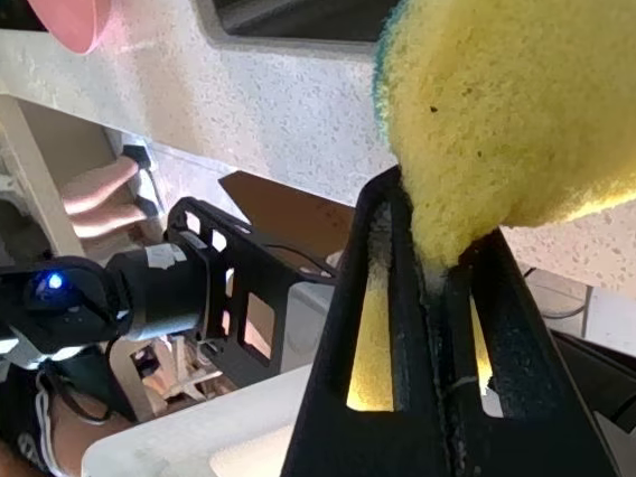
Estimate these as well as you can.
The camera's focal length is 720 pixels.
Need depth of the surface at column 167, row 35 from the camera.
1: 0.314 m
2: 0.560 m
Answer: 2
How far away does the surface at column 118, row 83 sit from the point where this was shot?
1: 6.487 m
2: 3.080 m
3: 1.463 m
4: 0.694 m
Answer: 4
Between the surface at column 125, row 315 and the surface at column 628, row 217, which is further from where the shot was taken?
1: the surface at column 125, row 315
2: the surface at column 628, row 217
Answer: 1
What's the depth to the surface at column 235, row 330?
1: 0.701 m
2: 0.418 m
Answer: 1
